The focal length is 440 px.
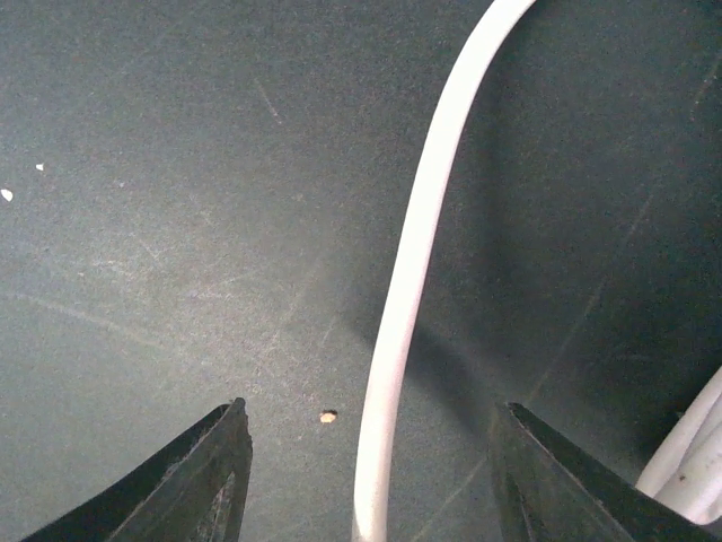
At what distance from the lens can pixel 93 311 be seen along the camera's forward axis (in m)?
0.148

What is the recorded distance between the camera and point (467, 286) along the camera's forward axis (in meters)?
0.118

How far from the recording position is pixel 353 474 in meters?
0.135

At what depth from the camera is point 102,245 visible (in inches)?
5.63

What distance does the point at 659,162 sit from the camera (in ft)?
0.342

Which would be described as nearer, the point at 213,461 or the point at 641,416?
the point at 213,461

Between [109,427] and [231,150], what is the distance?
0.106 metres

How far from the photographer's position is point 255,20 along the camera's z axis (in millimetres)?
121

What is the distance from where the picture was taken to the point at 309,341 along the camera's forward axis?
13.1 centimetres

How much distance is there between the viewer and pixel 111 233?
0.464ft

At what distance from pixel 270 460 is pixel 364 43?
126 millimetres

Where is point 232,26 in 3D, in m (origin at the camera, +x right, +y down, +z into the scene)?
(-0.035, -0.069, 0.122)

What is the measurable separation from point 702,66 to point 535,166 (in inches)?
1.61

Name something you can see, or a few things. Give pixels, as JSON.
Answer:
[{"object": "white cable", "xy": [412, 272]}]

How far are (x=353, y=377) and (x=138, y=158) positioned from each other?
0.094 meters

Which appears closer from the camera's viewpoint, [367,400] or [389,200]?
[367,400]

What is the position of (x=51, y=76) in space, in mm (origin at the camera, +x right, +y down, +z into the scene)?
(-97, -62, 138)

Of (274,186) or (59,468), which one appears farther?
(59,468)
